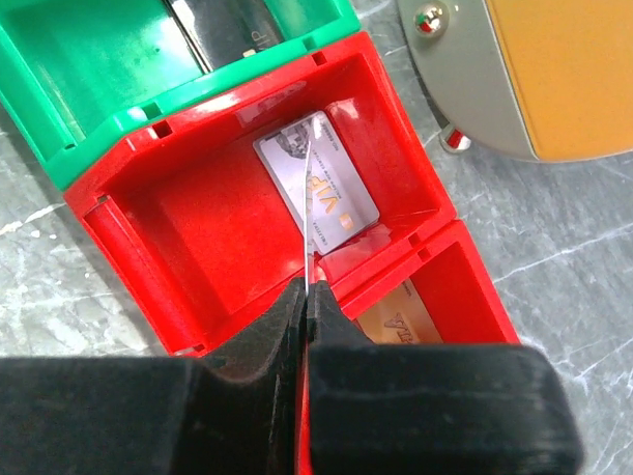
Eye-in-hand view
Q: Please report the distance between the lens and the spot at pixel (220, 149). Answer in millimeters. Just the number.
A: 268
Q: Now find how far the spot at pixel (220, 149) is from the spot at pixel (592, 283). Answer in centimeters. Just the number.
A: 36.8
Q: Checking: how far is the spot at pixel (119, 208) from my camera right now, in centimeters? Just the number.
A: 21.1
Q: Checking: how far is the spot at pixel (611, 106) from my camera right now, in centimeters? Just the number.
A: 19.6
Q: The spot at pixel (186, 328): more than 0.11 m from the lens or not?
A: yes
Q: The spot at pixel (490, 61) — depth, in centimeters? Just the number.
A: 24.5
